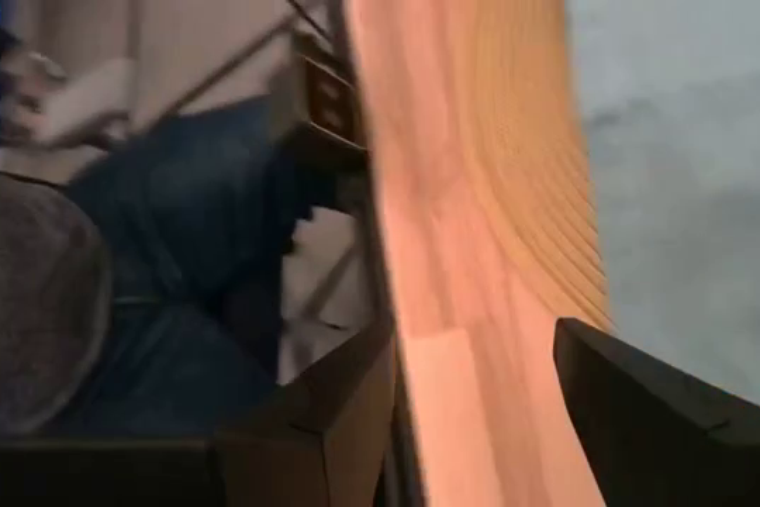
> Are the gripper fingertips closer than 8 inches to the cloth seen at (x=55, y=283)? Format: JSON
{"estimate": false}
